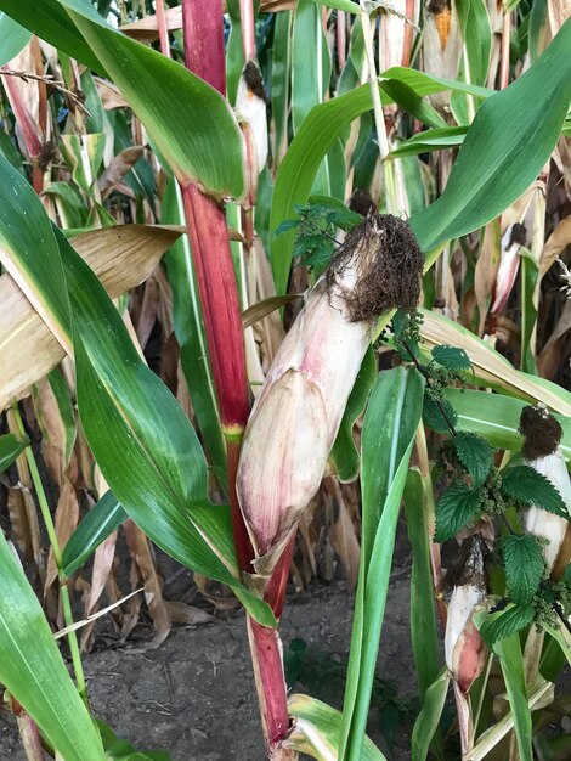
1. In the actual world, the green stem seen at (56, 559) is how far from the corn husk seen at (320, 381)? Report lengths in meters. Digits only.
0.382
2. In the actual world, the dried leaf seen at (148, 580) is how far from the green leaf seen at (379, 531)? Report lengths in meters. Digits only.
0.773
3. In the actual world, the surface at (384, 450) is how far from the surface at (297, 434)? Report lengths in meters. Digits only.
0.092
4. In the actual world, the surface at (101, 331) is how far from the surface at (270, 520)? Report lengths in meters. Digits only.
0.202
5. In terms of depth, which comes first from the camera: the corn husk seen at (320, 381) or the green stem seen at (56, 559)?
corn husk
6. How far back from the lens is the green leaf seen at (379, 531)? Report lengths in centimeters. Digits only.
75.7
